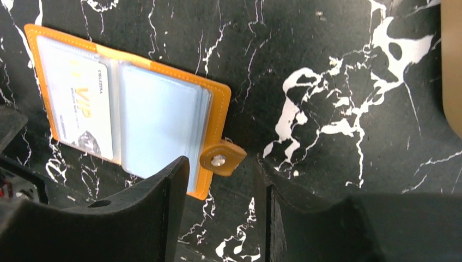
If only the right half of the picture were blacked out, would the pale VIP credit card seen at (76, 73) be mostly blacked out too?
A. yes B. no
=> B
Suppose you stand behind the camera facing the same way. Which shoulder, right or left, is the card holder seen at (135, 111) farther from?
A. left B. right
=> B
Would the pale VIP credit card seen at (76, 73) survive a crop that discards everything to the left of the gripper?
A. no B. yes
=> A
